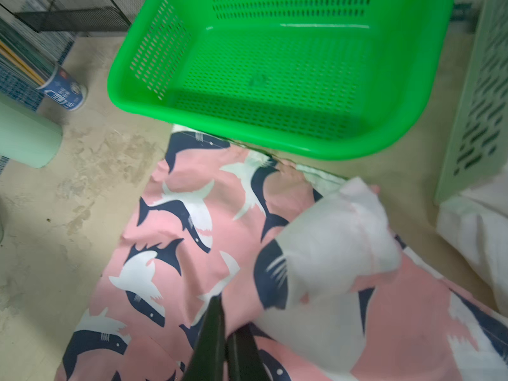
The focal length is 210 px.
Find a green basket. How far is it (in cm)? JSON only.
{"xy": [305, 77], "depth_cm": 31.4}
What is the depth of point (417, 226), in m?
0.224
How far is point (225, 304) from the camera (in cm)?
8.5
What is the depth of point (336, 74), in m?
0.300
